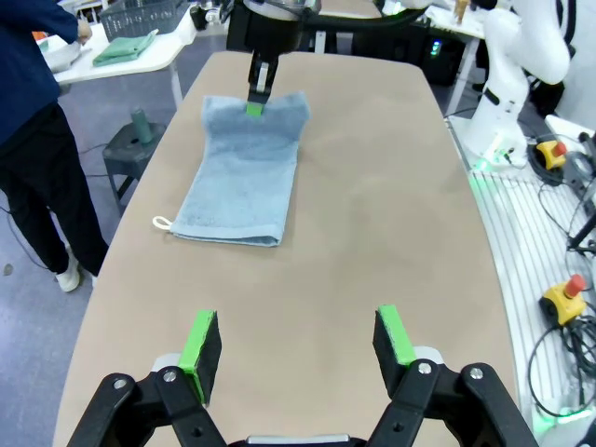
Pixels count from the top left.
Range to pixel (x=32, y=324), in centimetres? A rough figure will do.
Somewhere near 123 centimetres.

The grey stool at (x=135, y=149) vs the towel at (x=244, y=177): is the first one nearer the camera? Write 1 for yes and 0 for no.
0

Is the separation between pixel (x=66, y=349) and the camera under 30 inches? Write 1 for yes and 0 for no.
0

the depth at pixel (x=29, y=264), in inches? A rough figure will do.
Roughly 56 inches.

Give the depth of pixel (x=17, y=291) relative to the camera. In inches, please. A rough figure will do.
Pixel (x=17, y=291) sits about 52 inches away.

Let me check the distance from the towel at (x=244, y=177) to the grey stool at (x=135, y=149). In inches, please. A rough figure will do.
It's about 39 inches.

